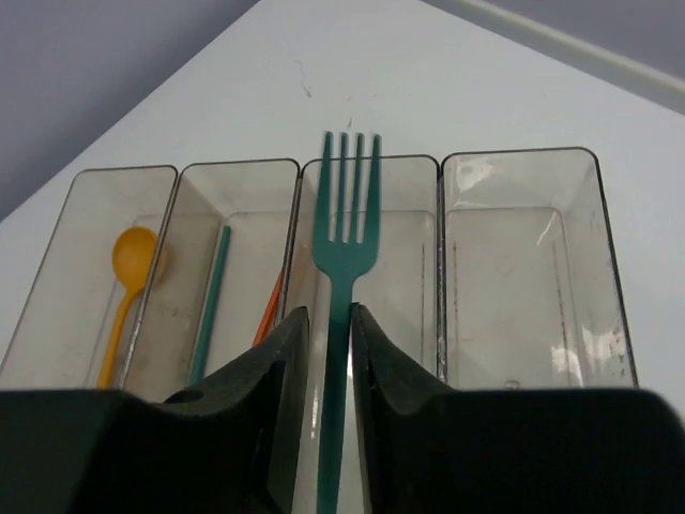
If I poke the orange spoon at (134,262) on its left side, will it slide toward the centre of the photo? Return JSON. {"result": "yes"}
Is the orange spoon at (134,262) farther from the left or right edge of the photo? Return JSON. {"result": "right"}
